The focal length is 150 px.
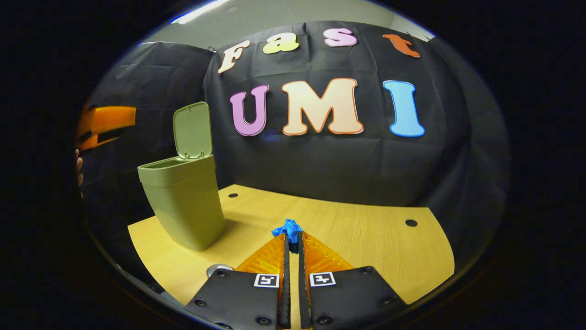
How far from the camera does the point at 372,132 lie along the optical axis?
0.565 m

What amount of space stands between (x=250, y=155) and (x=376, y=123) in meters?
0.695

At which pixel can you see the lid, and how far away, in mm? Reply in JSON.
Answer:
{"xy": [192, 130], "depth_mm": 419}

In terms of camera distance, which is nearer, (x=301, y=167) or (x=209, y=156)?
(x=209, y=156)

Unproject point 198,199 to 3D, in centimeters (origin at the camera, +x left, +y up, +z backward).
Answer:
(26.7, -9.6, -34.3)

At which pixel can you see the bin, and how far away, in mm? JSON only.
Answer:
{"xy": [185, 201], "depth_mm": 292}

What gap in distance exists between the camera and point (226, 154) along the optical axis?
0.909 metres

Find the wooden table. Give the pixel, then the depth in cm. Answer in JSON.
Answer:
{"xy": [366, 243], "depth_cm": 37.0}

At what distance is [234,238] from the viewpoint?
0.406 meters

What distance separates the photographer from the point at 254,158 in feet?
2.698

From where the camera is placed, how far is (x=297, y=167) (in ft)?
2.408

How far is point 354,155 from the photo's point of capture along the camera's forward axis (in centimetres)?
61.9

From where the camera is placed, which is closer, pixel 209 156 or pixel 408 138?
pixel 209 156

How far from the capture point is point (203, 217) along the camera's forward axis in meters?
0.352

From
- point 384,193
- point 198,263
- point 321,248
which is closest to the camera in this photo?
point 321,248

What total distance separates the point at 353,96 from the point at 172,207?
2.688 feet

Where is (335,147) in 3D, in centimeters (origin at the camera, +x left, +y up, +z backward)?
(-19.3, 11.3, -64.5)

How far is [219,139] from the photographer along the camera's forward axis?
2.999 ft

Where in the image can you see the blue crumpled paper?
[286,228]

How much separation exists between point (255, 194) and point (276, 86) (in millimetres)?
679

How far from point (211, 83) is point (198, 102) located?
0.825 m
